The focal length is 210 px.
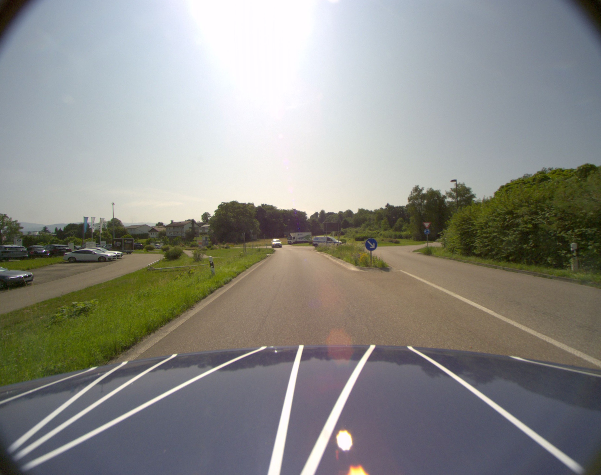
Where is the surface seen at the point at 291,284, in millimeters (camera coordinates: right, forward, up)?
(-354, 7637, -1613)

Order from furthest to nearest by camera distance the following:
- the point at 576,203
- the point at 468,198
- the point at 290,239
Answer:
1. the point at 468,198
2. the point at 290,239
3. the point at 576,203

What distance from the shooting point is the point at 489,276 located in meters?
9.29

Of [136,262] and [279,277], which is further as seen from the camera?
[136,262]

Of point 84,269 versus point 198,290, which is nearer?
point 198,290

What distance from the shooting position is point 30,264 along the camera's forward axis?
19.8 meters

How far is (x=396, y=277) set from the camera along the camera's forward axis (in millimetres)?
8924

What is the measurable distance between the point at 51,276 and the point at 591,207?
3196 centimetres

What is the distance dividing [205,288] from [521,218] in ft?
42.7

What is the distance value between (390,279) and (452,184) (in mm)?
24316

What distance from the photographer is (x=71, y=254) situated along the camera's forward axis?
2370cm

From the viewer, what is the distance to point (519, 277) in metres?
8.44

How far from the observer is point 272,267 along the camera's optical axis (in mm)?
12420

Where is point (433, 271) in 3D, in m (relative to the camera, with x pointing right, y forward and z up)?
(6.48, 10.34, -1.57)

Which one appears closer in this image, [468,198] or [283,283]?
[283,283]

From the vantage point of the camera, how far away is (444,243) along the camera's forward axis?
18.0 metres

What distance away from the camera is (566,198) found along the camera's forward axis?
747 cm

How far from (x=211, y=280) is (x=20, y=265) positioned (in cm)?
2465

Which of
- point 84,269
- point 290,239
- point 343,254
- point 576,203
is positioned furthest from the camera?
point 290,239

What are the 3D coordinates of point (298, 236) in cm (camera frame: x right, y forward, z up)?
(-91, 6254, 97)

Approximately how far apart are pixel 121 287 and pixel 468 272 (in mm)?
19309

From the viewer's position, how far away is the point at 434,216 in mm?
66745

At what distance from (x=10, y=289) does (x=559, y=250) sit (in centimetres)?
2862
